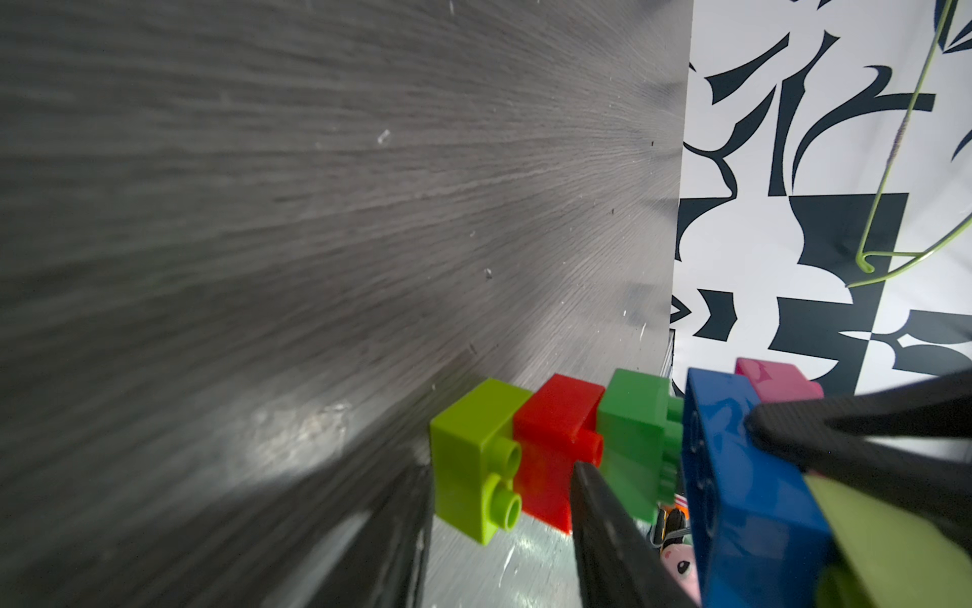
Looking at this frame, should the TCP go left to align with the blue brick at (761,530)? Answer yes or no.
No.
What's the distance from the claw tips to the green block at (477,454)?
Close to 0.014 m.
